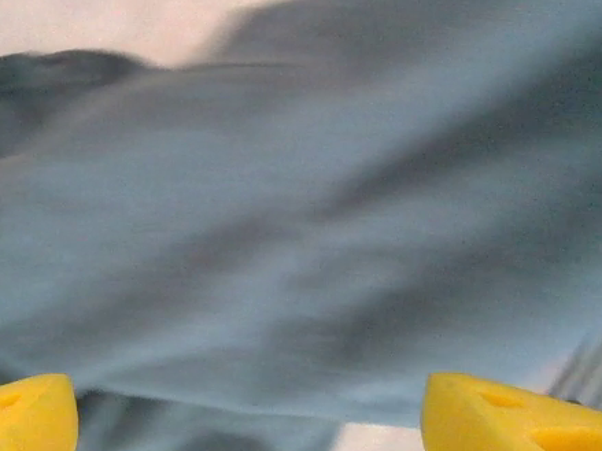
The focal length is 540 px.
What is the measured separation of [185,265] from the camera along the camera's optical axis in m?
0.171

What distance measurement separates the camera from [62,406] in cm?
8.6

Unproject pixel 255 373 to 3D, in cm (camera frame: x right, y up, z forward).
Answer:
(-1.6, -5.1, 18.7)

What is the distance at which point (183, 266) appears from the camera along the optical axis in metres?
0.171

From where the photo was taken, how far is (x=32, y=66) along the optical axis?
25.7 centimetres

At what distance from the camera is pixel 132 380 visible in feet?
0.599

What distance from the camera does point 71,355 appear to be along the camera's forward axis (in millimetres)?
175

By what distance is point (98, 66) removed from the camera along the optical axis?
11.42 inches

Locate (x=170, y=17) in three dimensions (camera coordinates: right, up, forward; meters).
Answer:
(-0.085, 0.137, 0.340)

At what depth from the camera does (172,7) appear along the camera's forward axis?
1.121 feet

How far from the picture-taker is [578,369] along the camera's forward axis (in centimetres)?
58.4
